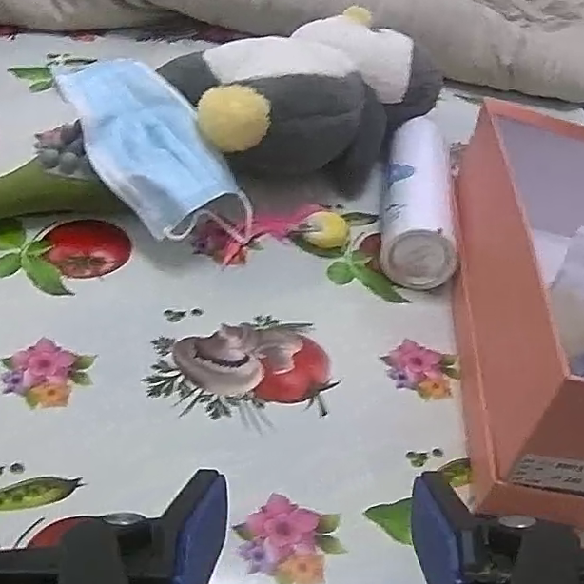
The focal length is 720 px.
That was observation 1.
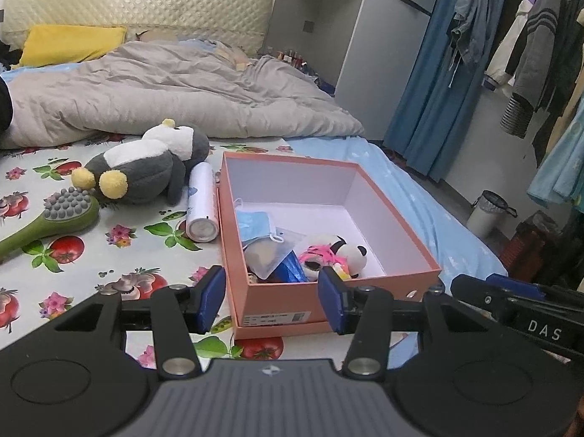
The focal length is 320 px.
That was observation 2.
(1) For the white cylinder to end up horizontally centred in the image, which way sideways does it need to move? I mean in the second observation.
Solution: right
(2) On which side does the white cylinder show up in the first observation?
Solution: right
